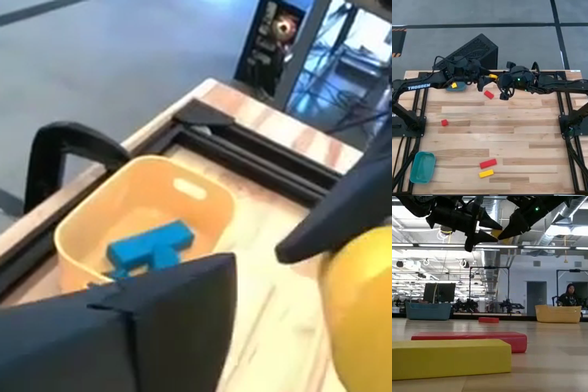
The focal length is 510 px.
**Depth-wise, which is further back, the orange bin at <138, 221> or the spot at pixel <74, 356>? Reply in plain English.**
Between the orange bin at <138, 221> and the spot at pixel <74, 356>, the one lying at greater depth is the orange bin at <138, 221>.

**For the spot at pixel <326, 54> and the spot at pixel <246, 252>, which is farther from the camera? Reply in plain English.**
Out of the spot at pixel <326, 54> and the spot at pixel <246, 252>, the one further from the camera is the spot at pixel <326, 54>.

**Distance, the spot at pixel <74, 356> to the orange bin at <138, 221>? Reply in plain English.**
The estimated distance from the orange bin at <138, 221> to the spot at pixel <74, 356> is 0.44 metres.

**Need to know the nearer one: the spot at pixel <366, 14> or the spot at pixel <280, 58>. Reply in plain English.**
Of the spot at pixel <366, 14> and the spot at pixel <280, 58>, nearest the camera position is the spot at pixel <280, 58>.

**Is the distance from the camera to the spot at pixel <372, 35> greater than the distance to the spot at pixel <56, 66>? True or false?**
True.

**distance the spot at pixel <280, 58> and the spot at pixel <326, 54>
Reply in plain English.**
The direct distance between the spot at pixel <280, 58> and the spot at pixel <326, 54> works out to 0.37 metres.

